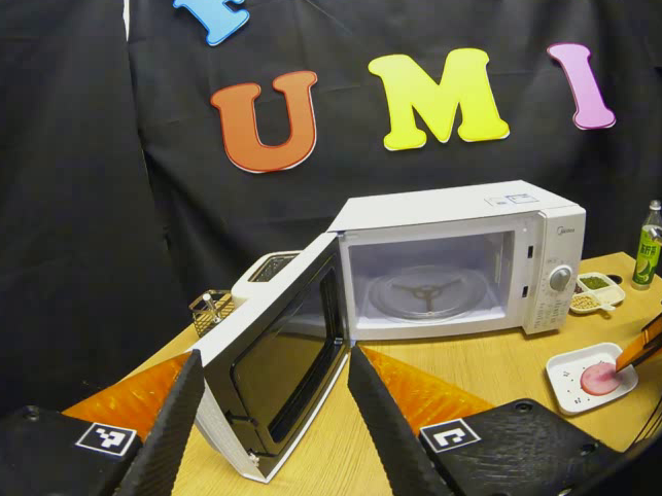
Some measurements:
### What's the distance to the point at [80, 7] from the camera position, in centimeters? Reply in plain English.
The distance between the camera and the point at [80, 7] comes out to 53.2 centimetres.

### Tell me how far into the scene the point at [18, 206] sits, measured from the camera. [centimeters] Reply in plain English.
The camera is separated from the point at [18, 206] by 55.2 centimetres.

### How far into the scene is the point at [332, 165], counting from the camera, in centimeters? Reply in plain English.
Measured from the camera, the point at [332, 165] is 87.4 centimetres away.

### What's the length of the vector from the point at [332, 165] to the point at [281, 69], in centimeters? Reply in plain English.
As the crow flies, the point at [332, 165] to the point at [281, 69] is 35.3 centimetres.

### In this picture, how far from the camera is the point at [384, 403], in centimeters? Reply in plain English.
The camera depth at the point at [384, 403] is 10.7 centimetres.

### How far from the camera would you say the point at [103, 215] is, in centimeters? Reply in plain English.
The estimated depth of the point at [103, 215] from the camera is 77.0 centimetres.

